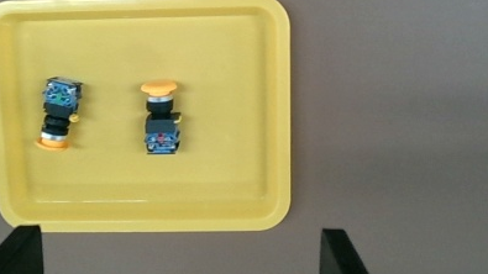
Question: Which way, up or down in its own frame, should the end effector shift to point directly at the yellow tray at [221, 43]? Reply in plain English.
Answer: In the end effector's frame, pointing straight at the yellow tray at [221, 43] requires the gripper to move up.

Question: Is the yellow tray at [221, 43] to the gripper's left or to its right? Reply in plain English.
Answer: With the gripper as reference, the yellow tray at [221, 43] sits to the right.

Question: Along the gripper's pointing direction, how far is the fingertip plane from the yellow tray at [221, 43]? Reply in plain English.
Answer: The forward distance from the fingertips along the tool axis to the yellow tray at [221, 43] is 0.380 m.

